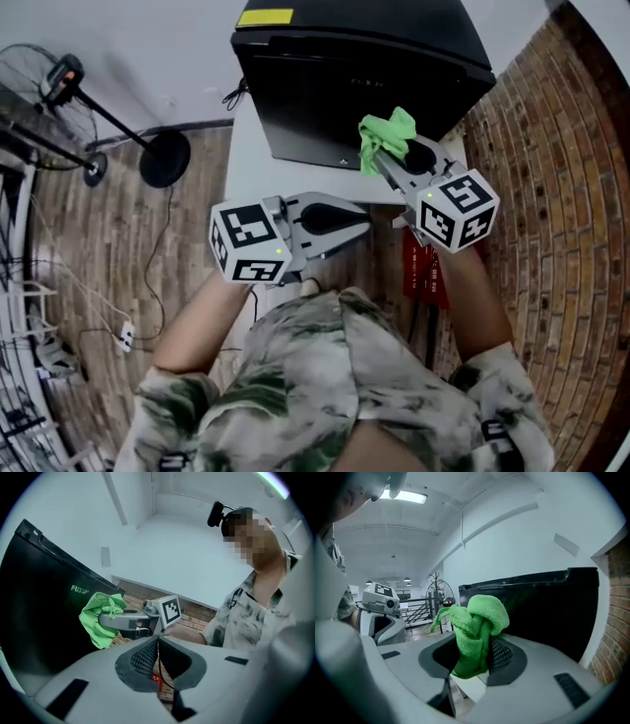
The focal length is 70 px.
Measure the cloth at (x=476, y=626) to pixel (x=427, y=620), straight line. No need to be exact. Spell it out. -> Three hundred forty-two centimetres
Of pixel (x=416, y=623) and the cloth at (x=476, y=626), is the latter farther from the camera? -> No
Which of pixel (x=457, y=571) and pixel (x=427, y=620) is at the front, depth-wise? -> Pixel (x=457, y=571)
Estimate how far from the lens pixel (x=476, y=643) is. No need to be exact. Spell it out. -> Seven centimetres
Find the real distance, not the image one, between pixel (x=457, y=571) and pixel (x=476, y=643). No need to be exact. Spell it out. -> One hundred fifty-two centimetres
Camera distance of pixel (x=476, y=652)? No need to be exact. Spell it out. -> Eight centimetres
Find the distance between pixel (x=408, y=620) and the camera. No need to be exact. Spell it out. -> Two hundred twenty-nine centimetres
